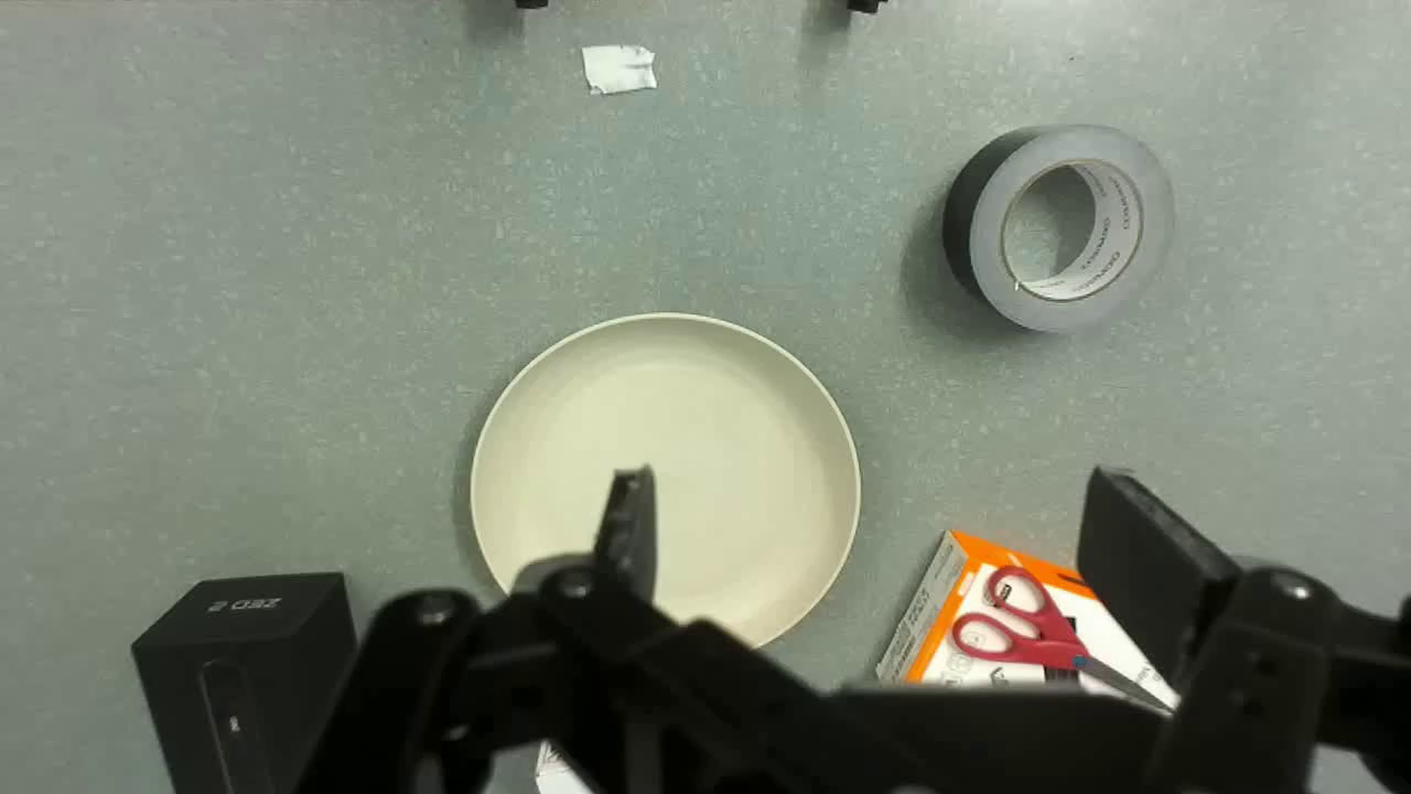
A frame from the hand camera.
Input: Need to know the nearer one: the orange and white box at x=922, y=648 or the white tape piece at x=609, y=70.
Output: the white tape piece
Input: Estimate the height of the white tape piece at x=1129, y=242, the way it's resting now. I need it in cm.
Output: roughly 5.3 cm
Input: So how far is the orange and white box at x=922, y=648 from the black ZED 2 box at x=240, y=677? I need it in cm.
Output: roughly 43.2 cm
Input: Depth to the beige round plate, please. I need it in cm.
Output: roughly 54.7 cm
